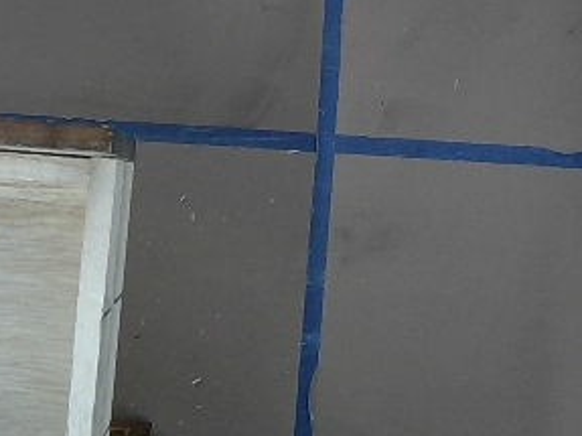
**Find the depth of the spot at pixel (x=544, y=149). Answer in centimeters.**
50.2

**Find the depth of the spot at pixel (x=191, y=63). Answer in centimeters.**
48.4

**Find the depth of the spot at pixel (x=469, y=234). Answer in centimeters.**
50.5

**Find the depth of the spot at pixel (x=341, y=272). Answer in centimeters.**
50.3

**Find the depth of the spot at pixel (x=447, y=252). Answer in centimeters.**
50.5

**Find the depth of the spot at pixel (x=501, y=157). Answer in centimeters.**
50.1

